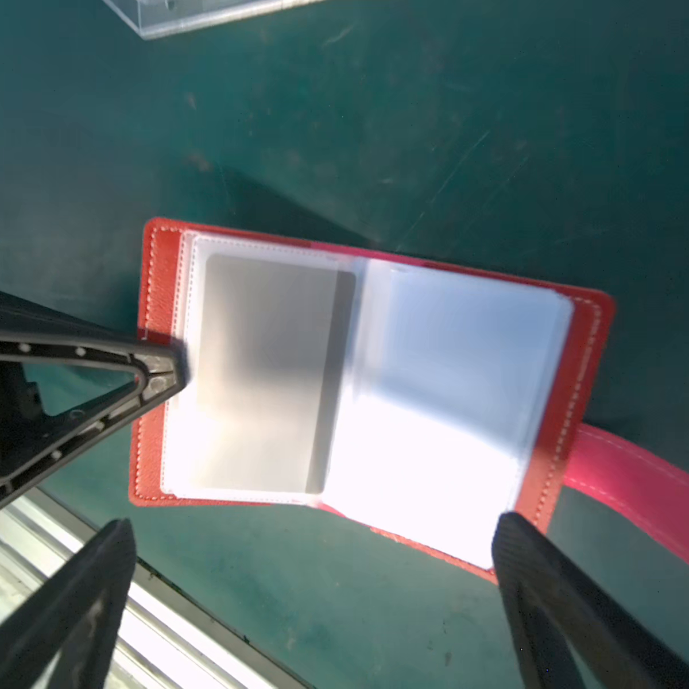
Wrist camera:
How far does the TCP still need to travel forward to reach the level of the open card holder near (x=584, y=382) (mm)?
In the gripper's forward direction, the gap from the tips to the open card holder near (x=584, y=382) measures 42 millimeters.
The open card holder near (x=584, y=382) sits on which side of the fingers, left or right?
In the photo, the open card holder near (x=584, y=382) is found to the right of the gripper.
What is the up/down distance the TCP must travel in the tool frame to align with the open card holder near (x=584, y=382) (mm)?
To line the gripper up with the open card holder near (x=584, y=382) in its own frame, it must move 19 millimeters up.
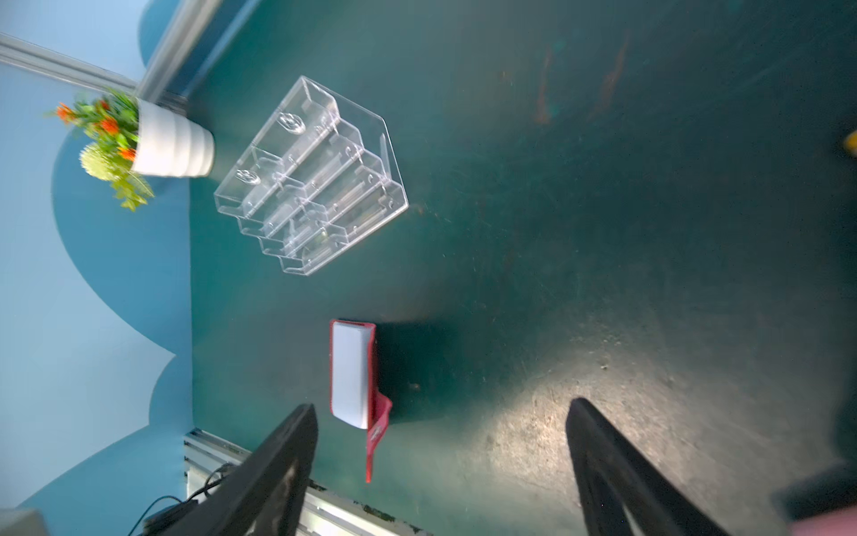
How far does the TCP still need to travel forward to reach the level of the card holder near (x=352, y=370) (mm)?
In the gripper's forward direction, the gap from the tips to the card holder near (x=352, y=370) measures 175 millimeters.
The card holder near (x=352, y=370) sits on which side of the fingers, left or right?
In the photo, the card holder near (x=352, y=370) is found to the left of the gripper.
